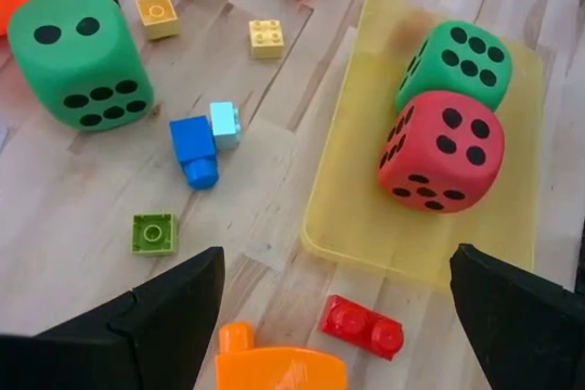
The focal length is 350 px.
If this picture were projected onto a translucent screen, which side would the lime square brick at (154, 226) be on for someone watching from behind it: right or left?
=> right
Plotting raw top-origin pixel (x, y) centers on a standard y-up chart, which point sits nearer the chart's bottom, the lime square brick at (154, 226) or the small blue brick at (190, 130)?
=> the small blue brick
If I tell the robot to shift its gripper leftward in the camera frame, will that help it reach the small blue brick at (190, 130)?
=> yes
